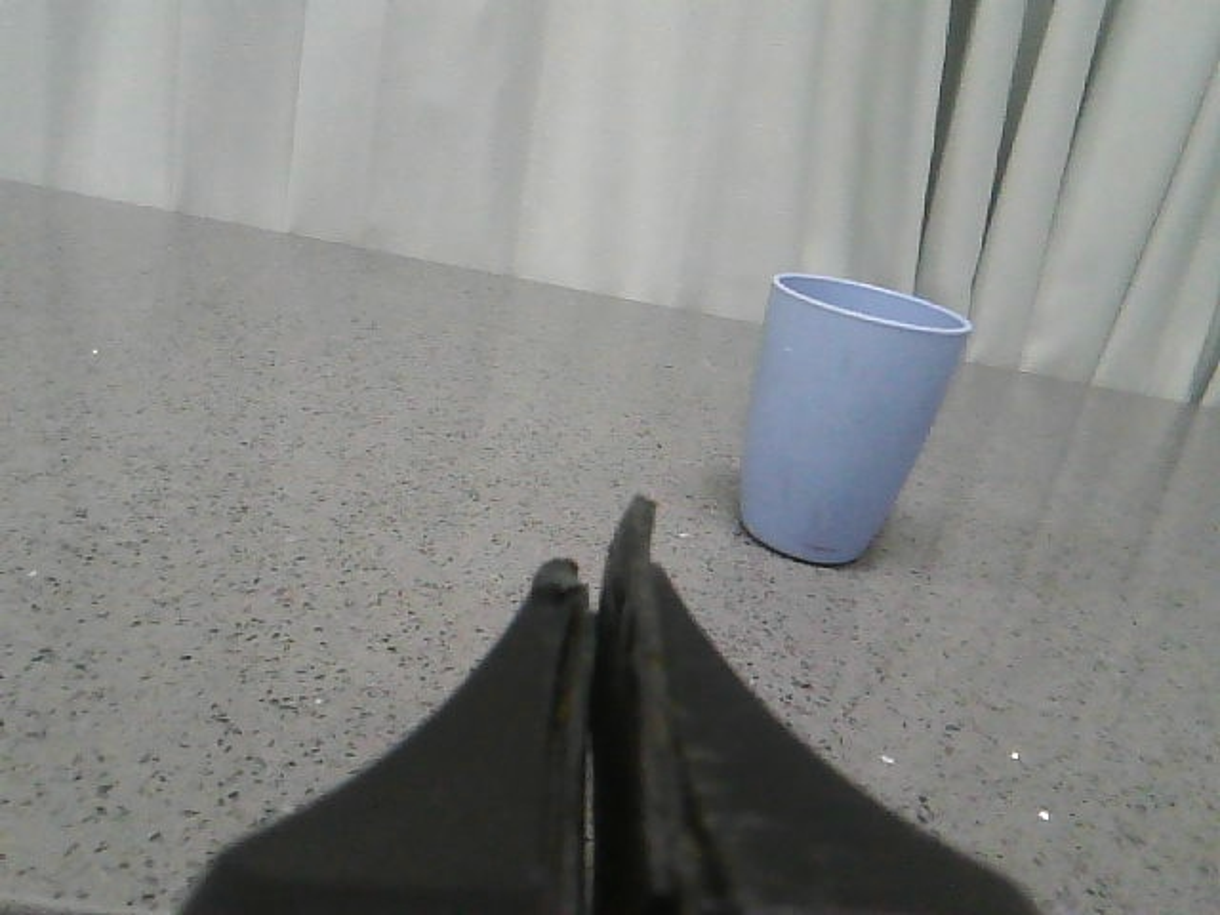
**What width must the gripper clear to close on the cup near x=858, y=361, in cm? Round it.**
7 centimetres.

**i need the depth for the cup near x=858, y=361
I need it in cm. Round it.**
34 centimetres.

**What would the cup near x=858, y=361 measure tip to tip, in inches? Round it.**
5 inches.

